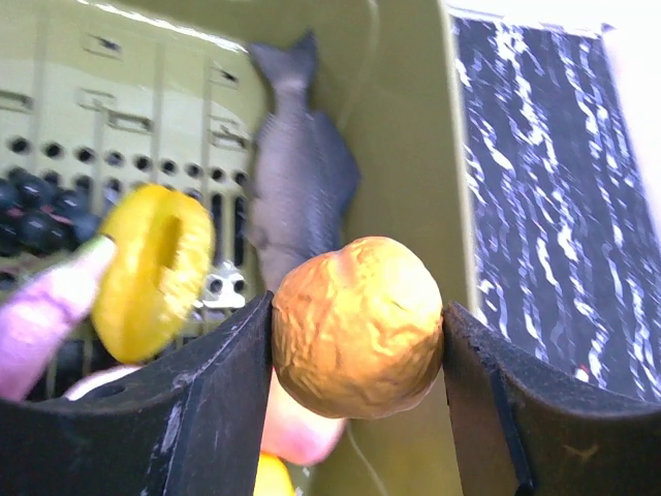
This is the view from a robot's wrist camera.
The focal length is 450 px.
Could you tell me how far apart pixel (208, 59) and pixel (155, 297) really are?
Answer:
around 18.0cm
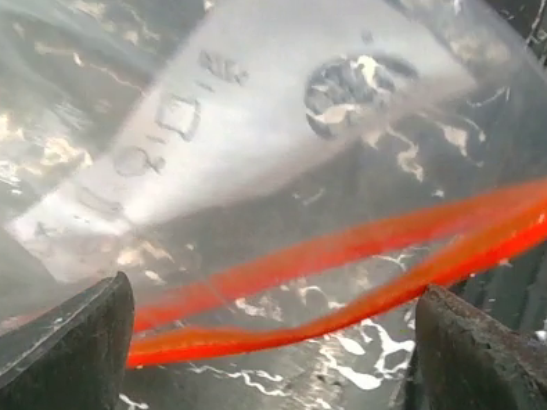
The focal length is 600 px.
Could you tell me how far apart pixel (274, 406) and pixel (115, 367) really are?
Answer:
around 20.5cm
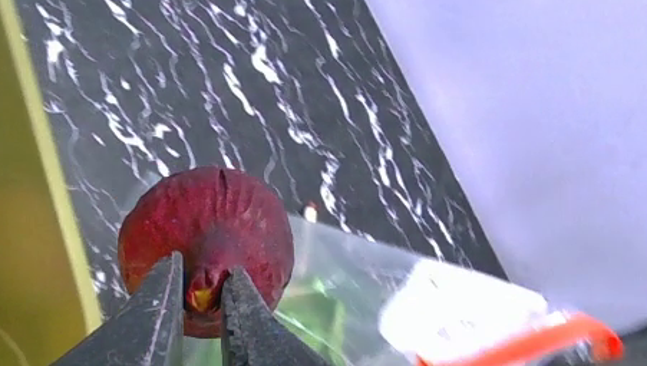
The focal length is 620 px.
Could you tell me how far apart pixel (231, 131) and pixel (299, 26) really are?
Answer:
around 18.3cm
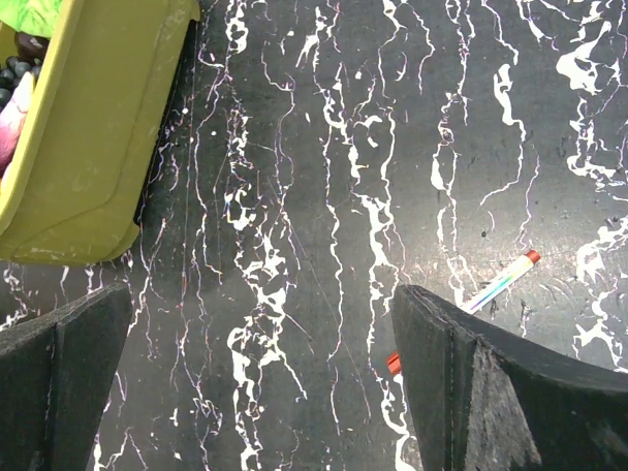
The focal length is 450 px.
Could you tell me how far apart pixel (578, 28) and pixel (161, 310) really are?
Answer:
around 43.7cm
